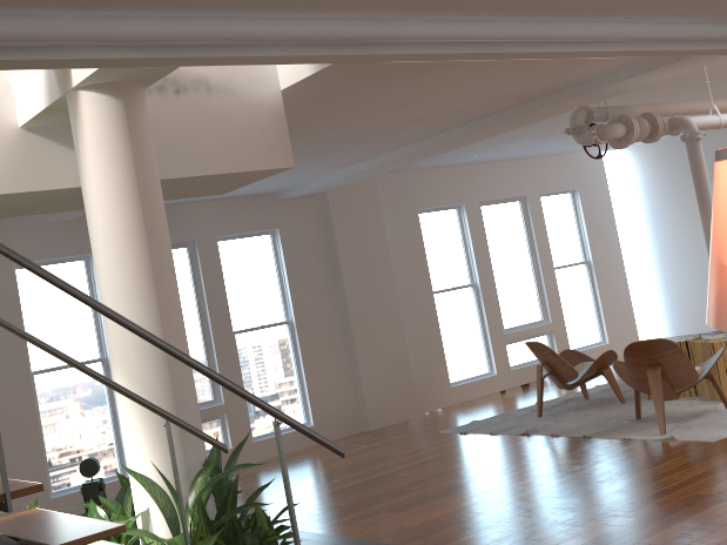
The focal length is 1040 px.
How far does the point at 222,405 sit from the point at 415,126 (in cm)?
397

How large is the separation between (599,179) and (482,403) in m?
4.06

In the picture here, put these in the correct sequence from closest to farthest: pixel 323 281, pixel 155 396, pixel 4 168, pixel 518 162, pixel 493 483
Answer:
pixel 155 396, pixel 4 168, pixel 493 483, pixel 323 281, pixel 518 162

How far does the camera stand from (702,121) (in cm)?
731

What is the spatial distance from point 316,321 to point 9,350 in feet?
10.6

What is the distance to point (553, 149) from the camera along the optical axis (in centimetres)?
1285

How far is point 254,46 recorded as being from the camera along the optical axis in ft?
10.2

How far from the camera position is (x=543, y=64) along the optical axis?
21.1 feet

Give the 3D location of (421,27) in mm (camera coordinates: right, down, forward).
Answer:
(182, -778, 3265)

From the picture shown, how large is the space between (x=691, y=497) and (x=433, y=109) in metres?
3.18

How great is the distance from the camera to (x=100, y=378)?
372cm

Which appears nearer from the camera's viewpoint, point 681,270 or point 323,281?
point 323,281

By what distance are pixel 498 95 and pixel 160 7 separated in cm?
490

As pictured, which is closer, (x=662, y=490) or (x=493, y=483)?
(x=662, y=490)

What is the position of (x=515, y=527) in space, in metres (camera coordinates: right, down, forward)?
(0.89, 1.49, 6.14)

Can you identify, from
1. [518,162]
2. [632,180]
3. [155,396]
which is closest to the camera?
[155,396]

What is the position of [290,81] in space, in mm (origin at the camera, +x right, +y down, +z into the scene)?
(-402, -1054, 5726)

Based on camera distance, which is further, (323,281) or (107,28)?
(323,281)

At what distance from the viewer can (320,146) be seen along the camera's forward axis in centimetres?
827

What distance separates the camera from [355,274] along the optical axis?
38.0 ft

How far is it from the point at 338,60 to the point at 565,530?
350 centimetres

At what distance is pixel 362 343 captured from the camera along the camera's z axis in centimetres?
1152

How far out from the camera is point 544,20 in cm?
363
